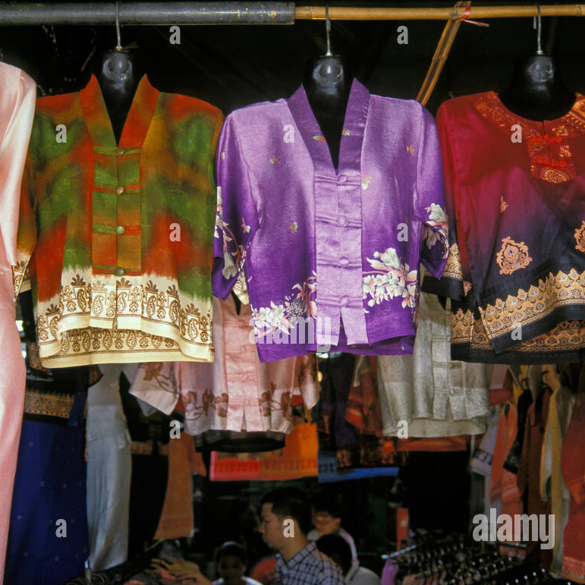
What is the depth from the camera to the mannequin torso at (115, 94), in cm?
290.6
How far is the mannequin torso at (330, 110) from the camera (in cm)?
292.6
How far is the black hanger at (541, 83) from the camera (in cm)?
296.1
